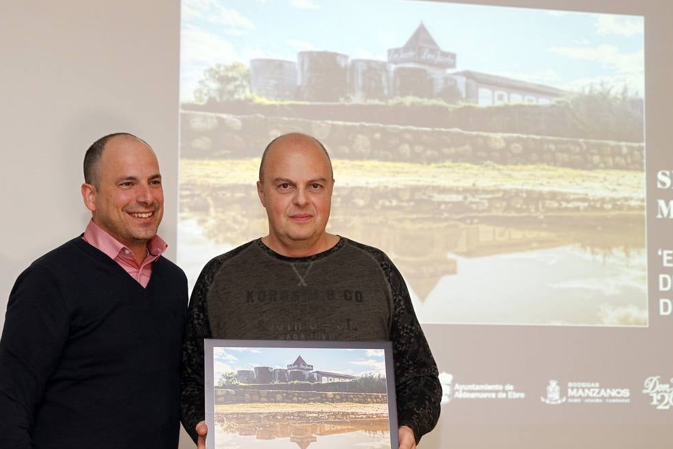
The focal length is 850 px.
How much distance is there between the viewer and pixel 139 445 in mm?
2083

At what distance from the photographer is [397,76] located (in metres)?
3.98

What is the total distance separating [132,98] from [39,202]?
608 millimetres

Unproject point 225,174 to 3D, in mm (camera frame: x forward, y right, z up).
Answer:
(3780, -497, 223)

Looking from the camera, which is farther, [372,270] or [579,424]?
[579,424]

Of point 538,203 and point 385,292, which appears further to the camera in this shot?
point 538,203

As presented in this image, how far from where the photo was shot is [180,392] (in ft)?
7.27

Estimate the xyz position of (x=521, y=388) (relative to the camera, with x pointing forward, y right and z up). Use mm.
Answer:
(3938, 854, -755)

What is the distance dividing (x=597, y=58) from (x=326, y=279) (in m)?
2.59

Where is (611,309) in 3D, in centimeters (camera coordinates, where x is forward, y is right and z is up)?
(405, 130, -40)

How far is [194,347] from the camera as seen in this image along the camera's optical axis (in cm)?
221

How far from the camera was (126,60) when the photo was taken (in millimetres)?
3745

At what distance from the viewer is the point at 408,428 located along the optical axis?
6.87 ft

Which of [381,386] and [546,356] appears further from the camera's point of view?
[546,356]

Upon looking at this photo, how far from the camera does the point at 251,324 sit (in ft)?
6.91

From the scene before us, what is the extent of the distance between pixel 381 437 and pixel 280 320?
0.38 metres

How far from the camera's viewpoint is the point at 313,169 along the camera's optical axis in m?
2.16

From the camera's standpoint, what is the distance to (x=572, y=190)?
13.4 ft

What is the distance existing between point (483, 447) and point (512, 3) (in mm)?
2103

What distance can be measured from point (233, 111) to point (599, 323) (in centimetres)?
197

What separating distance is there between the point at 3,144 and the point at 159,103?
691mm
